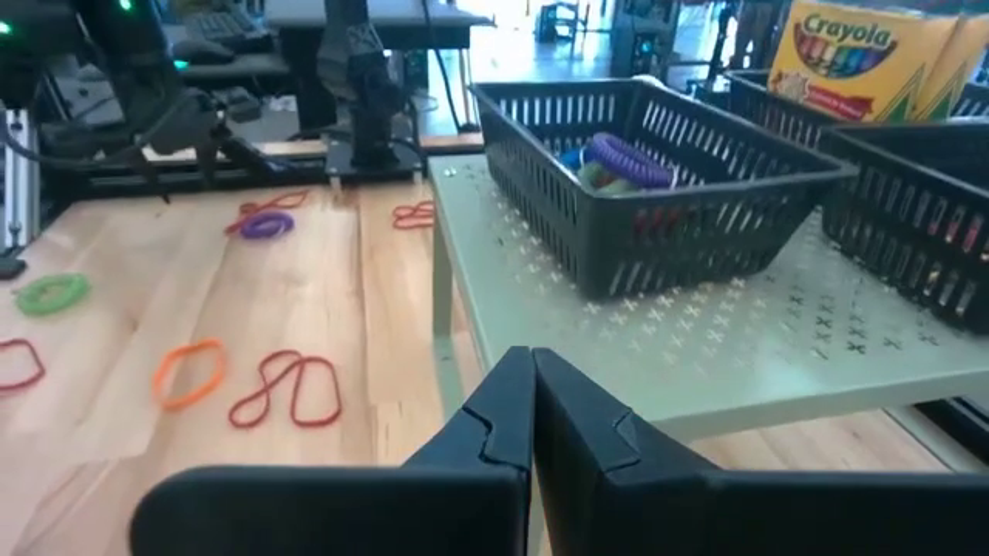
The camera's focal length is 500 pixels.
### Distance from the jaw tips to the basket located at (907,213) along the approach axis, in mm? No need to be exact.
about 101 mm

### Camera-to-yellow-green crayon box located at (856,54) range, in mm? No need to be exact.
about 261 mm

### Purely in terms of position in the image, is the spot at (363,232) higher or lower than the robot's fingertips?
higher

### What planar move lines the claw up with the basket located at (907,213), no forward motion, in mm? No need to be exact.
right 158 mm; up 11 mm

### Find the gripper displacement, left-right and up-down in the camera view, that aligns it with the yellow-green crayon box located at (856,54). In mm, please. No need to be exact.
right 182 mm; up 76 mm

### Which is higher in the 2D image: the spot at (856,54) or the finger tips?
the spot at (856,54)

